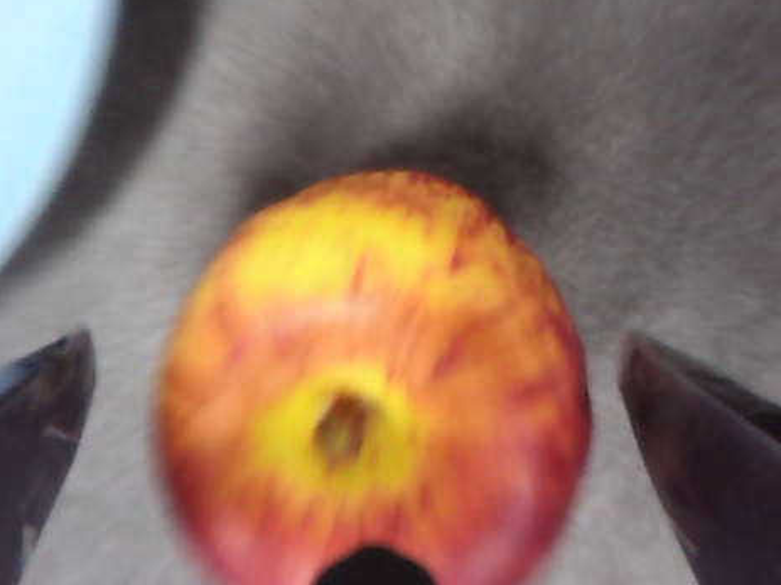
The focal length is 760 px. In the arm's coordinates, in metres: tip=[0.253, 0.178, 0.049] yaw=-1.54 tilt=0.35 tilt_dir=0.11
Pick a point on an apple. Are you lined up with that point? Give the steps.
Apple: pixel (373, 376)
Going straight down, the gripper lands at: (361, 351)
Offset right in the image ≈ 0.002 m
Offset up in the image ≈ 0.003 m
Image right, in the arm's axes = (cos(yaw), sin(yaw)) = (cos(-1.54), sin(-1.54)) = (0.031, -1.000)
Image up, in the arm's axes = (-sin(yaw), cos(yaw)) = (1.000, 0.031)
Move = offset right · image right + offset up · image up = 0.002 · (0.031, -1.000) + 0.003 · (1.000, 0.031) = (0.003, -0.002) m
Target = tip + move = (0.253, 0.178) + (0.003, -0.002) = (0.256, 0.176) m
Distance to move = √(0.003² + (-0.002)²) = 0.004 m
Lined up (within 0.02 m)? 0.004 < 0.02, so yes
